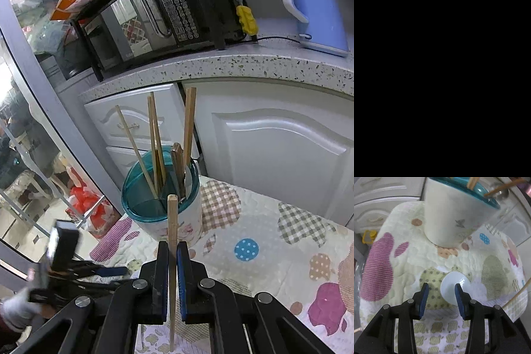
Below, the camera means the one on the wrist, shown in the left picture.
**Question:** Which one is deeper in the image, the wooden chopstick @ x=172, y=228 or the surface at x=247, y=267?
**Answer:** The surface at x=247, y=267

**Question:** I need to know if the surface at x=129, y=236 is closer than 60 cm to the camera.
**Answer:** Yes

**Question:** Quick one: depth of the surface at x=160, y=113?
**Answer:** 44.6 cm

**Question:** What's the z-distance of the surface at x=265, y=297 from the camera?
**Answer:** 5.9 cm

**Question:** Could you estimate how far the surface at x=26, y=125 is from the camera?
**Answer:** 87.0 cm

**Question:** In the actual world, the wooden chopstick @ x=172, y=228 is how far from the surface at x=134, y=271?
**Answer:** 24.8 cm

